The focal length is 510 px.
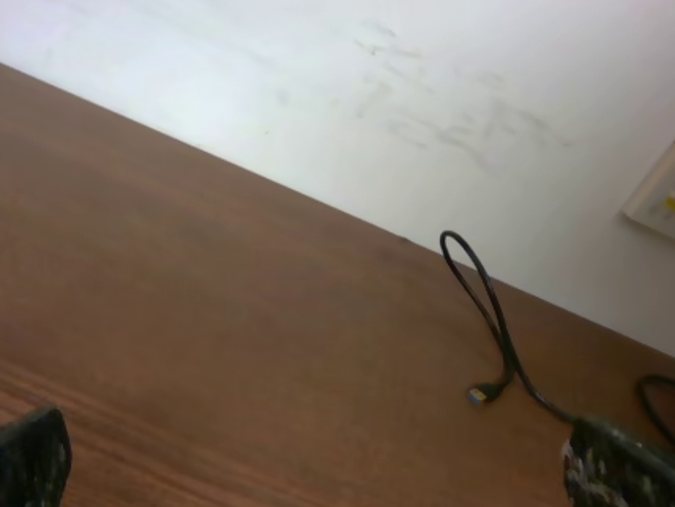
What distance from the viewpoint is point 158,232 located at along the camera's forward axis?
436mm

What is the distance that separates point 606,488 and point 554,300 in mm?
636

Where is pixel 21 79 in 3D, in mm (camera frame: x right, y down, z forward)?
(-362, -199, 568)

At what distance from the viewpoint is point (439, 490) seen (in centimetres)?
33.1

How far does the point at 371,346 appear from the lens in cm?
43.1

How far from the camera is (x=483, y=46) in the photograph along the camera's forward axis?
0.538 meters

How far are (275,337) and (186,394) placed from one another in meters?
0.094

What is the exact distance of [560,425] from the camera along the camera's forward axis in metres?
0.452

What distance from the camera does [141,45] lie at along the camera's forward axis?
564 mm

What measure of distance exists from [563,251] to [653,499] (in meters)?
0.616

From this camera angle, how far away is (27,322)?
0.301 m

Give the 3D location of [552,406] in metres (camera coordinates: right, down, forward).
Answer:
(0.192, 0.137, 0.462)

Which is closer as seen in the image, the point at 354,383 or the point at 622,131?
the point at 354,383

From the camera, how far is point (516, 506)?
1.143 feet

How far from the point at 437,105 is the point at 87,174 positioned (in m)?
0.370

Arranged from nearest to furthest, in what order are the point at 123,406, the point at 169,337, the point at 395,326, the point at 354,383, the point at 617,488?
the point at 617,488 → the point at 123,406 → the point at 169,337 → the point at 354,383 → the point at 395,326

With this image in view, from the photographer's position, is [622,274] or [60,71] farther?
[622,274]

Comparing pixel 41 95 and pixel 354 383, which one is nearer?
pixel 354 383

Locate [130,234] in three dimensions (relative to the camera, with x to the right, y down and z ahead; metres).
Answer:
(-0.172, -0.016, 0.418)

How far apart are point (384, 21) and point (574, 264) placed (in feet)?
1.227

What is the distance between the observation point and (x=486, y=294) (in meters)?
0.614

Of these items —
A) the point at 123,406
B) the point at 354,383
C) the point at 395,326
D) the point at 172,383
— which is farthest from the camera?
the point at 395,326

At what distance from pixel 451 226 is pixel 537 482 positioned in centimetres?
32.8
